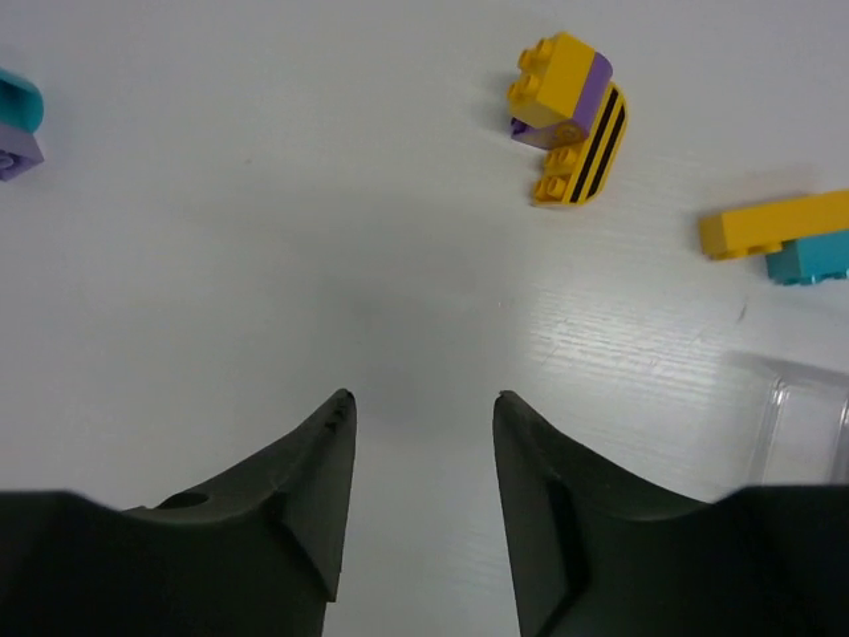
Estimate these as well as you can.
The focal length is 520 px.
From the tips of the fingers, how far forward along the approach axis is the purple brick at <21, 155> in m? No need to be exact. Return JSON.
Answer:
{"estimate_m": 0.20}
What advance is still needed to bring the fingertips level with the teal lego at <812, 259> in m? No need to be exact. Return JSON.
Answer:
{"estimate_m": 0.10}
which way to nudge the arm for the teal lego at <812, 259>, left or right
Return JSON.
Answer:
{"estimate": "right"}
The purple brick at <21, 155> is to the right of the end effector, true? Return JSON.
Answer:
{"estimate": false}
